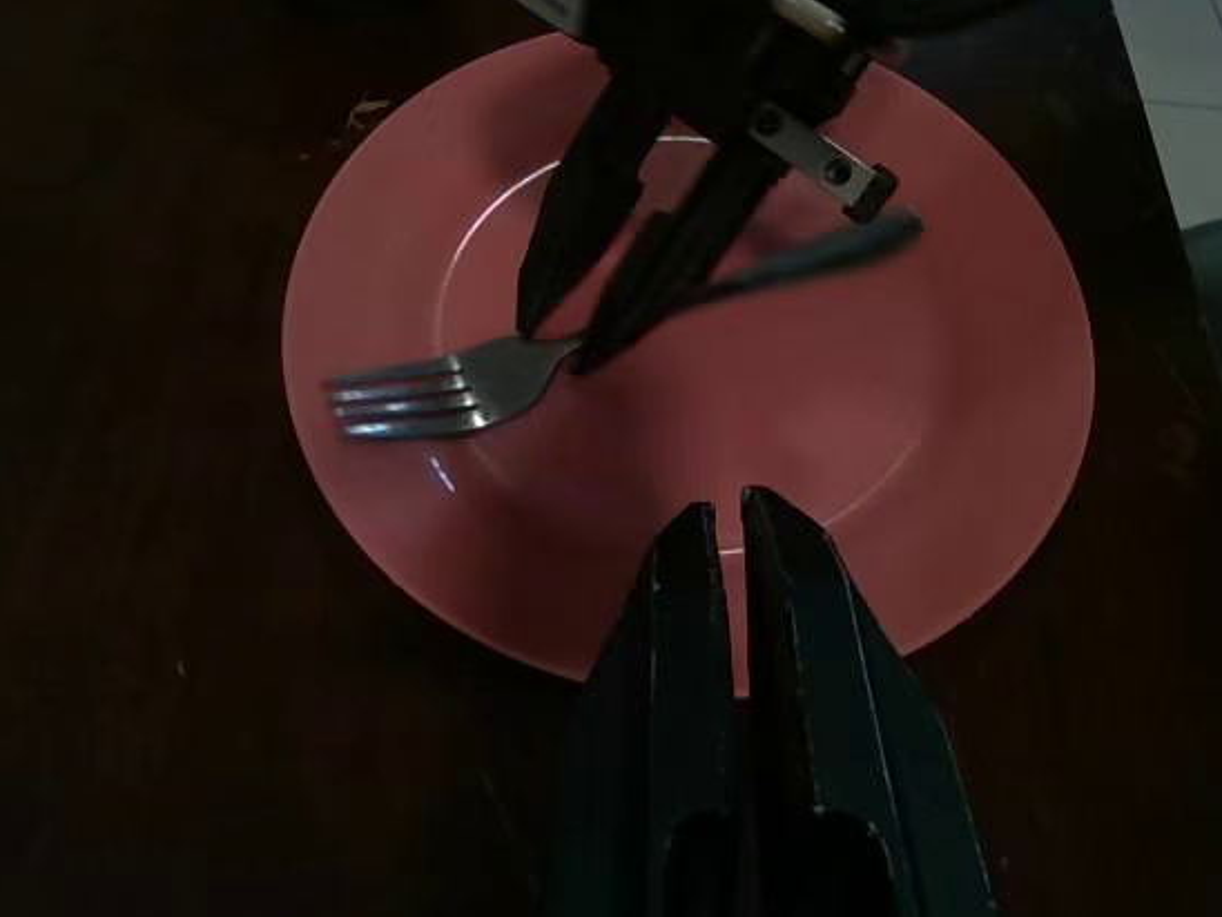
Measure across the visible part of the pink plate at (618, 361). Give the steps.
True size ≈ 20.4 cm
Edges: (283, 327), (1091, 410)
Size in the image = √((1091 − 283)² + (410 − 327)²) = 812 px
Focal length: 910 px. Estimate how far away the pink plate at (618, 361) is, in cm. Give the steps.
Depth = focal length × true size ÷ size in the image = 910 × 20.4 ÷ 812 = 22.9 cm
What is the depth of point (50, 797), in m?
0.195
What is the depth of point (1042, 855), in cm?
20.3
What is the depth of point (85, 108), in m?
0.281
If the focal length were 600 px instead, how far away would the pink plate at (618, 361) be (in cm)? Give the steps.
Depth = focal length × true size ÷ size in the image = 600 × 20.4 ÷ 812 = 15.1 cm
